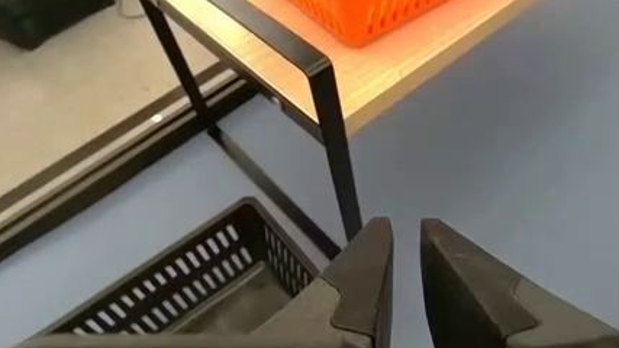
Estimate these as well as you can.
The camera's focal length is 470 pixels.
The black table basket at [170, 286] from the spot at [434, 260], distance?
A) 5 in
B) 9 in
B
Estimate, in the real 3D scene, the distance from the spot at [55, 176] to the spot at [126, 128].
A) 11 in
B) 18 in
A
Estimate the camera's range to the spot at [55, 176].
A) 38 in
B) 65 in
B
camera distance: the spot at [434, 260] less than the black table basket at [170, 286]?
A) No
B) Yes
B
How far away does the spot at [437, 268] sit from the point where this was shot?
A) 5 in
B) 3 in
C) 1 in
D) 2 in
B
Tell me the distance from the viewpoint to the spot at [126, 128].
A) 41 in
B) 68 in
B
